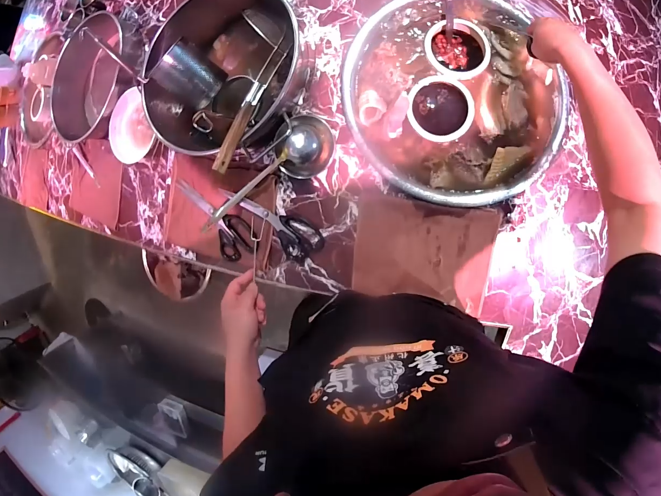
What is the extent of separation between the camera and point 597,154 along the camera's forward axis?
0.280 metres

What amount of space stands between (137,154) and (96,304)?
175.1 cm

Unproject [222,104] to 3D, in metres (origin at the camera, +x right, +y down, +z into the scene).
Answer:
(-0.249, -0.310, 0.662)

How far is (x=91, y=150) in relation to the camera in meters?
0.733

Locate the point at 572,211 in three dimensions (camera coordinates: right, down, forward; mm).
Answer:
(481, -68, 533)

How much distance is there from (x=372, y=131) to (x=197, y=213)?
1.373 feet

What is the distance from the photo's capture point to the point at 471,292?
611 millimetres

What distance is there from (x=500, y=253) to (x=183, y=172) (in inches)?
27.31

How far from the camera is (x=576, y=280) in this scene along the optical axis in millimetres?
561

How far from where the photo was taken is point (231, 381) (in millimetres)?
481

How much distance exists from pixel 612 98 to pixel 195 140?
0.752 meters

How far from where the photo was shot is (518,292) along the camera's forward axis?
59.5cm

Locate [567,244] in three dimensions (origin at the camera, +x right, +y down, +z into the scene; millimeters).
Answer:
(477, -1, 549)

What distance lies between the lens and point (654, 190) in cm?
21.8

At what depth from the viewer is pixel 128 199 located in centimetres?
73.9

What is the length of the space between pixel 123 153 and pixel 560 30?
2.894ft

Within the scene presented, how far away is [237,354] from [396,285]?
32.8cm

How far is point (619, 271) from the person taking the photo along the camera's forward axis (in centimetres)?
22.7

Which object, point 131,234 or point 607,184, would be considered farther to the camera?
point 131,234
